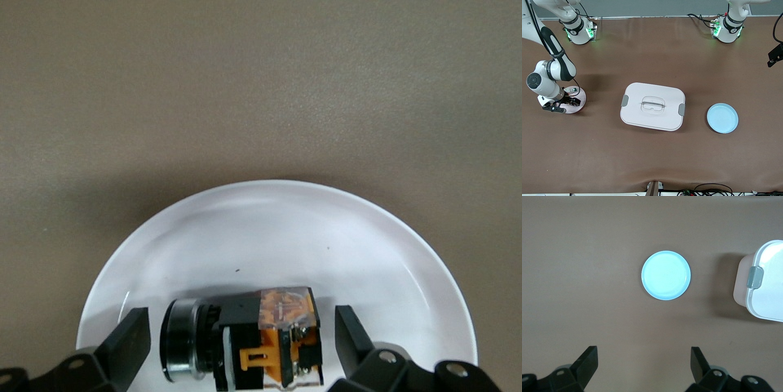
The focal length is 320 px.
Query: Alignment to the pale pink plate seen at <278, 230>, two components please: lateral and vertical. Tell me briefly.
Result: 18 millimetres right and 46 millimetres up, roughly.
Query: fingertips—the orange switch seen at <253, 338> distance? Tell me briefly.
Result: The gap is 38 millimetres.
